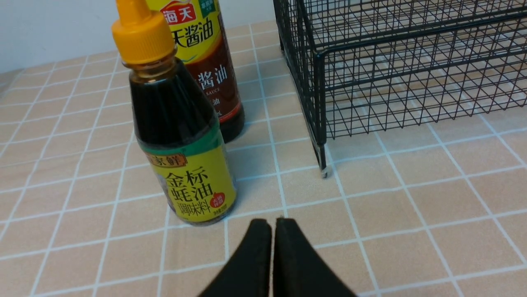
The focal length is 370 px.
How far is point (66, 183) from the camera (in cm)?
35.2
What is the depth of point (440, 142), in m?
0.335
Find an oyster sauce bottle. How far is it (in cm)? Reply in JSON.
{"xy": [181, 140], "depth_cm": 23.4}
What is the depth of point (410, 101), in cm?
38.3
